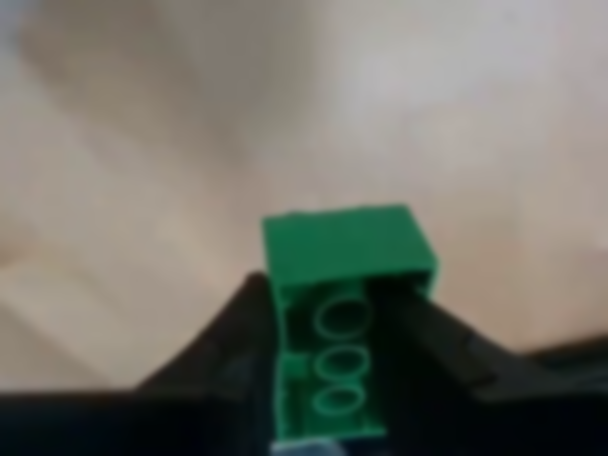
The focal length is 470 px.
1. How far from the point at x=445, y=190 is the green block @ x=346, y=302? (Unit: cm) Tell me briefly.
That's roughly 10.9 cm.
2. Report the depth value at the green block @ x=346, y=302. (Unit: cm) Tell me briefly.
Maybe 10.2 cm.
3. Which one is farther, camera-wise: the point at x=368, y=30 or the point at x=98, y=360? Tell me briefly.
The point at x=98, y=360 is deeper.
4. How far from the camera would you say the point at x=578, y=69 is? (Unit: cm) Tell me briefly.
It's about 16.2 cm away.
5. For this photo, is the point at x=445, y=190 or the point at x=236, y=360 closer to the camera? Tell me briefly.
The point at x=236, y=360, I think.
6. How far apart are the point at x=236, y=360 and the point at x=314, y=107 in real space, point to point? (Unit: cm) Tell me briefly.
Roughly 11.4 cm in a straight line.
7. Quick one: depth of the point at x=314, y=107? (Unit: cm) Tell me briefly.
About 16.1 cm from the camera.
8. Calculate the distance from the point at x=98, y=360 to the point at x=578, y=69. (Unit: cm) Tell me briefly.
It comes to 26.5 cm.
